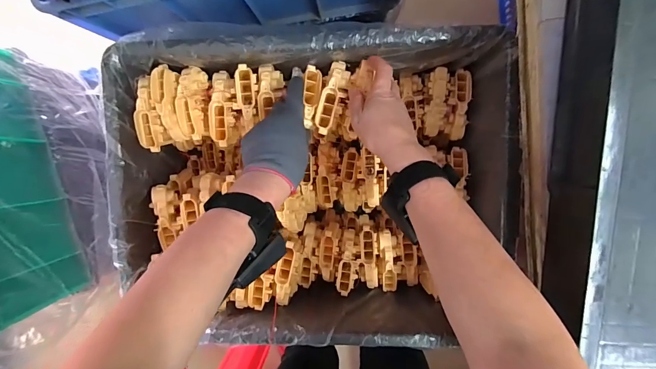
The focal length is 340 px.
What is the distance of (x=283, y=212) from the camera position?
1.598ft

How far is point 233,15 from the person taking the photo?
599 millimetres

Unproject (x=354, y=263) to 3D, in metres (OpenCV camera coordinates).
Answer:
(0.043, 0.127, 0.546)

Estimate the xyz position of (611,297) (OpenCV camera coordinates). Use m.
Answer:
(0.304, 0.121, 0.364)

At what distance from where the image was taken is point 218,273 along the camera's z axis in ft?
0.915

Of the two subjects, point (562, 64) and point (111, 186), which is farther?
point (111, 186)

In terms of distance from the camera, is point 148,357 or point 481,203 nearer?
point 148,357

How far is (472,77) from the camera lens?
0.505 meters

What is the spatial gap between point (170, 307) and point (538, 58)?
0.411m

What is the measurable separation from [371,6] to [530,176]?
42.4cm

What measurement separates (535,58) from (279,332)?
0.454m

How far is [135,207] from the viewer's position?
468 mm

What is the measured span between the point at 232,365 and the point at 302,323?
0.471 meters

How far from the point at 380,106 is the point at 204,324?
27.8 centimetres

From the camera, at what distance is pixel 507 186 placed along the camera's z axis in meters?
0.432

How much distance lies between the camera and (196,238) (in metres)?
0.286

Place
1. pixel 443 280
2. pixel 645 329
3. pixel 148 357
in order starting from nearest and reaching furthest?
pixel 148 357, pixel 443 280, pixel 645 329

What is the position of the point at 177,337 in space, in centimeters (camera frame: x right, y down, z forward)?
(-10.9, 11.2, 24.7)

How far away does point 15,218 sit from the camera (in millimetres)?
557

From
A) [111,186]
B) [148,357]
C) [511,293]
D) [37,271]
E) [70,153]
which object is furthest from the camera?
[70,153]

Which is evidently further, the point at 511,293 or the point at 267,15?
the point at 267,15

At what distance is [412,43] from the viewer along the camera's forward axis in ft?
1.383

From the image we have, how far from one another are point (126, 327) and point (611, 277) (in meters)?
0.454
